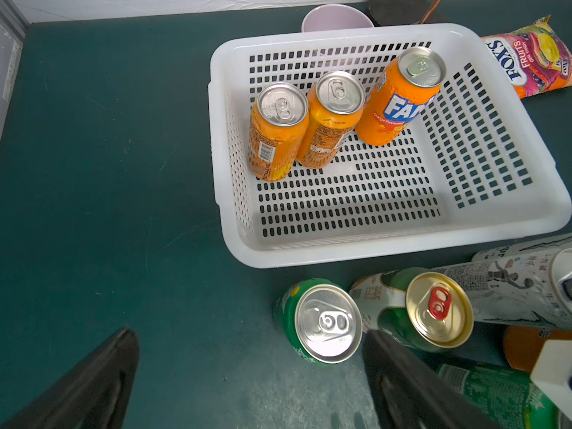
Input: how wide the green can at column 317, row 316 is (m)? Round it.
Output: 0.06 meters
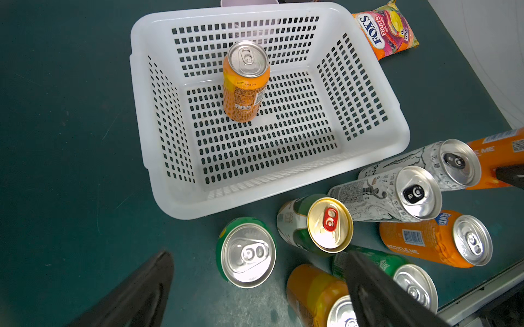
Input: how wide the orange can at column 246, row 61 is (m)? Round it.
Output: 0.06 meters
